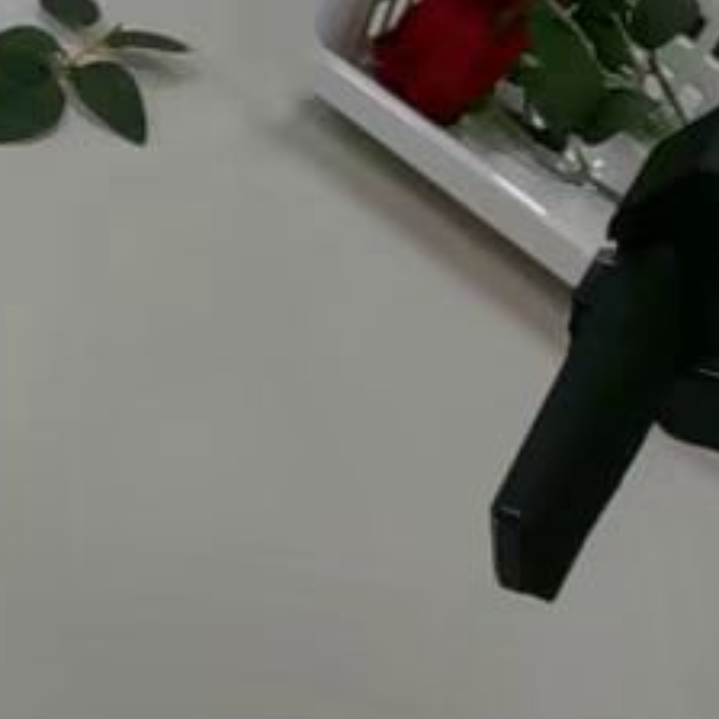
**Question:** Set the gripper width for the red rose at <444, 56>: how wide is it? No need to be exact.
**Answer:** 62 mm.

